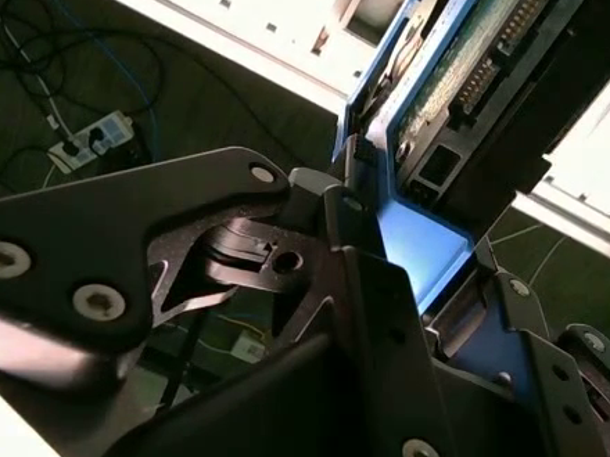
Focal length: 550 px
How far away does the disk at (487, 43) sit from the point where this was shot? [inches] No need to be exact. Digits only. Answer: 5
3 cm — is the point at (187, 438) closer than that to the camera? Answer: No.
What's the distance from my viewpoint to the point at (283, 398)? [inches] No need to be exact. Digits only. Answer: 3
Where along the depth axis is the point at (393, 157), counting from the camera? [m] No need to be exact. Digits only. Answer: 0.15
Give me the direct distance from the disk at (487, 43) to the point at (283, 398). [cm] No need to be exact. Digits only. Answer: 9
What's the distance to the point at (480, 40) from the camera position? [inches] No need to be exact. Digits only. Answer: 5
